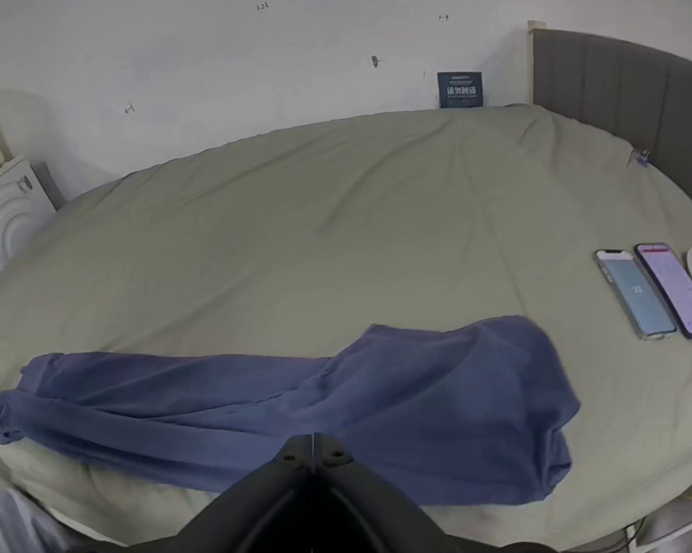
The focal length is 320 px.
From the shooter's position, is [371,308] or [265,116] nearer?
[371,308]

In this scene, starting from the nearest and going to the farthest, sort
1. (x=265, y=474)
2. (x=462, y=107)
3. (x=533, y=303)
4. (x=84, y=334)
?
(x=265, y=474) < (x=533, y=303) < (x=84, y=334) < (x=462, y=107)

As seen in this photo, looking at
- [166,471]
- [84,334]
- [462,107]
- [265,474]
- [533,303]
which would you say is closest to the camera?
[265,474]

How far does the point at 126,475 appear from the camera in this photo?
20.6cm

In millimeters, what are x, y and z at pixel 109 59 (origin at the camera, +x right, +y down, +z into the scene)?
(-902, -909, 835)

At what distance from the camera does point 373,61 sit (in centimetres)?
97.6

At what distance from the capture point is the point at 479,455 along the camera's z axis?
0.193m

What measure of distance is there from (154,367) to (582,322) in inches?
18.30

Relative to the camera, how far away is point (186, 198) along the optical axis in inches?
25.92

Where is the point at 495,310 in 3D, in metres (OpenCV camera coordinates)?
(0.157, 0.032, 0.309)

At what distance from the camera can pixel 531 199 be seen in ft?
1.468

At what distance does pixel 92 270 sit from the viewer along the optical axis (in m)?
0.505

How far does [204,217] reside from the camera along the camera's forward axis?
563 mm

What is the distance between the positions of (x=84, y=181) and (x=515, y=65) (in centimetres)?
196.9

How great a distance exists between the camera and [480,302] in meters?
0.320

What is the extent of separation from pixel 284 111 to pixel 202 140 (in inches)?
13.87

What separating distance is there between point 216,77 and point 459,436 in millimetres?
1279

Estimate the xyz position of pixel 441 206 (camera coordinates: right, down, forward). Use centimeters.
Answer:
(14.5, -10.6, 46.4)

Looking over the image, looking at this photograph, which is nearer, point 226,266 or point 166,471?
point 166,471

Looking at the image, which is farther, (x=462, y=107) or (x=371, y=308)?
(x=462, y=107)

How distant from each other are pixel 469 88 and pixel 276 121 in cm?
74.2

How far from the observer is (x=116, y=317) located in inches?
15.13

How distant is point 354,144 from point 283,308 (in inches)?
20.83
